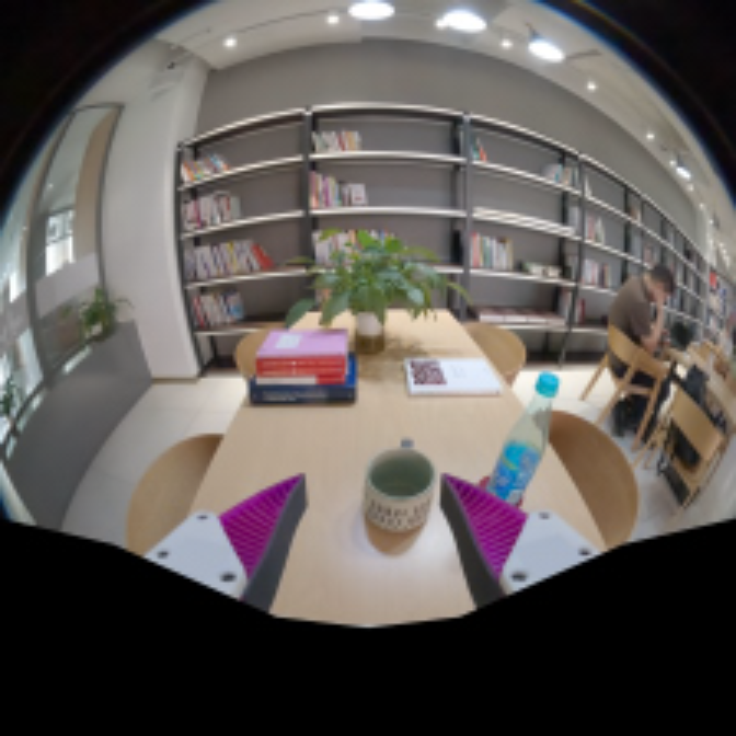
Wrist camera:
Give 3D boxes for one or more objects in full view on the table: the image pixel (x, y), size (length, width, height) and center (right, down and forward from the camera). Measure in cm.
- ceramic mug: [399, 484], [10.4, 9.5, 9.1], [4.5, 17.8, 38.1] cm

